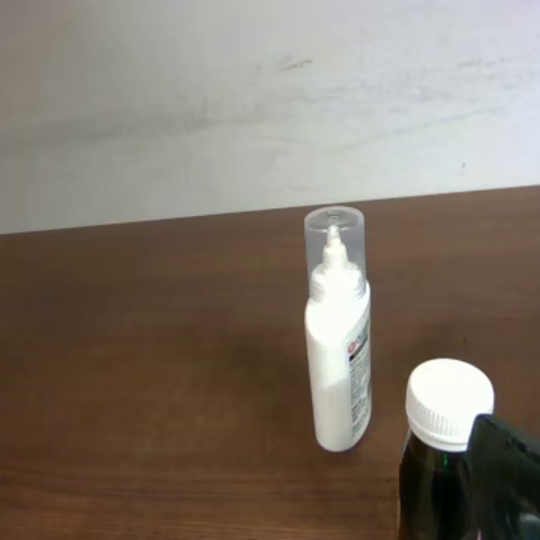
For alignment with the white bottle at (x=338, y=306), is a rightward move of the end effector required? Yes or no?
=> yes
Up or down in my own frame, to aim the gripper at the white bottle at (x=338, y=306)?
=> down
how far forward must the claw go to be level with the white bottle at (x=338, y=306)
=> 14.2 cm
